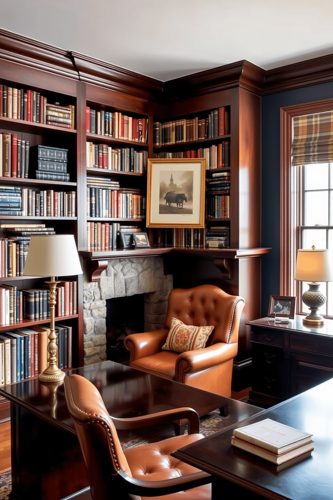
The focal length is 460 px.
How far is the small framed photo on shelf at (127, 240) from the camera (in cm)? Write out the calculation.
Edge pixels: (127, 231), (127, 248)
Physical size: about 16.2 cm
Apparent size = 248 - 231 = 17 px
Depth = focal length * physical size / apparent size = 460 * 16.2 / 17 = 438.4 cm
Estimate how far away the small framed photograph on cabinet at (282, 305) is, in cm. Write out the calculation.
Edge pixels: (269, 305), (295, 307)
Physical size: about 22.0 cm
Apparent size = sqrt((295 - 269)^2 + (307 - 305)^2) = 26 px
Depth = focal length * physical size / apparent size = 460 * 22.0 / 26 = 389.2 cm
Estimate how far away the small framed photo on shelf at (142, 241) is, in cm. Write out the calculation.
Edge pixels: (133, 240), (148, 240)
Physical size: about 14.9 cm
Apparent size = 148 - 133 = 15 px
Depth = focal length * physical size / apparent size = 460 * 14.9 / 15 = 456.9 cm
